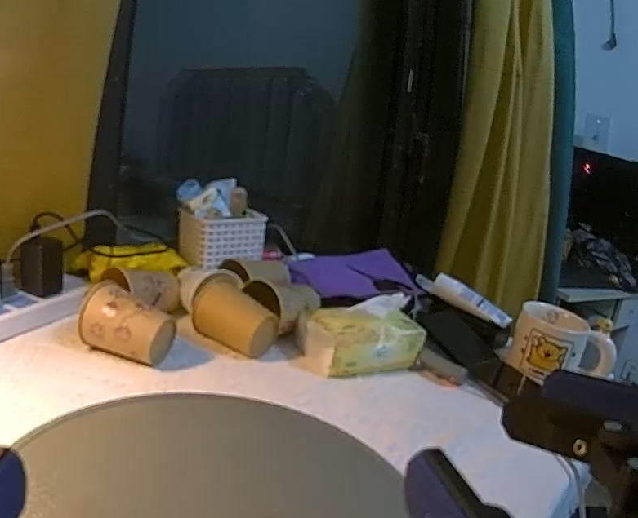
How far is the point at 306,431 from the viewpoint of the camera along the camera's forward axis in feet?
1.341

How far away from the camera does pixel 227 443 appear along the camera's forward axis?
0.372 m

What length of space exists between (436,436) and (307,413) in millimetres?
125

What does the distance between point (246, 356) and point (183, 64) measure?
0.504 metres

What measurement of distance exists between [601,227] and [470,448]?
161.8 centimetres

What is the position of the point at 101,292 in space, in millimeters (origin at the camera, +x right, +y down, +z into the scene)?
(-219, 32, 473)

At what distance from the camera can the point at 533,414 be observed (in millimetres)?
175

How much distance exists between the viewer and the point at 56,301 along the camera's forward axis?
531 millimetres

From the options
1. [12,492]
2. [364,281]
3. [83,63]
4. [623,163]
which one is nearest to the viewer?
[12,492]

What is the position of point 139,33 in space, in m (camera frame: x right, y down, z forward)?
(-0.248, -0.345, 0.659)

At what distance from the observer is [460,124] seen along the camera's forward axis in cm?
122.3

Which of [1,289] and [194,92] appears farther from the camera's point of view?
[194,92]

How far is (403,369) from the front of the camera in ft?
1.835

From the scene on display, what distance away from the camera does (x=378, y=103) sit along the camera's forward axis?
4.262 ft

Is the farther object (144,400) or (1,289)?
(1,289)

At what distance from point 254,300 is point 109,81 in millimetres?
373

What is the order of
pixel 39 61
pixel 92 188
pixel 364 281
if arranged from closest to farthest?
1. pixel 39 61
2. pixel 92 188
3. pixel 364 281

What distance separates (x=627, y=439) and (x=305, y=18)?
1061 mm

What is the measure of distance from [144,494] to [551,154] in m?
1.257

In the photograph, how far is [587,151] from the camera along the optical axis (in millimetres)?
1802

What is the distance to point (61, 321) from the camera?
53.3 cm

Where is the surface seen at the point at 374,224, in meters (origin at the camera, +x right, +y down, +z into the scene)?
(0.151, -0.093, 1.352)

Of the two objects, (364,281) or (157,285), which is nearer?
(157,285)
